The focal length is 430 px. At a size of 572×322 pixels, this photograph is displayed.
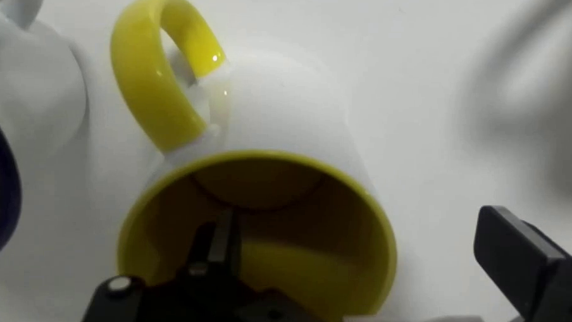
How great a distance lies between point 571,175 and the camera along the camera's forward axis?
233 millimetres

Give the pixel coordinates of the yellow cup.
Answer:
(261, 164)

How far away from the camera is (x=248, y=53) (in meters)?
0.191

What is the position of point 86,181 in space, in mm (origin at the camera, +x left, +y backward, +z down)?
(102, -218, 10)

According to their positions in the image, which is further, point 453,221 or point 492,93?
point 453,221

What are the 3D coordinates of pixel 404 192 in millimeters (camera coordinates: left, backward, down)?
(-63, -232, 17)

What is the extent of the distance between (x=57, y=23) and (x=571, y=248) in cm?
29.4

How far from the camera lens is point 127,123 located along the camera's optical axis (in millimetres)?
203

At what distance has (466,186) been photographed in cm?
23.2

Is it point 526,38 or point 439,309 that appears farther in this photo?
point 439,309

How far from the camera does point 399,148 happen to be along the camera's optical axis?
0.219 meters

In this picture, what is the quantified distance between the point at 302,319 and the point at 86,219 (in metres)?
0.179

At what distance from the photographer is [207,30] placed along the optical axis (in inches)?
7.02

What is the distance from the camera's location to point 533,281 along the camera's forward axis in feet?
0.414

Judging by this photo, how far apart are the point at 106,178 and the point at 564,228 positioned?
25.2 centimetres

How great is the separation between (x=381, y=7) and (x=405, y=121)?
0.183 feet

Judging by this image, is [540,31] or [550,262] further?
[540,31]

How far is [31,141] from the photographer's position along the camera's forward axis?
0.139 meters
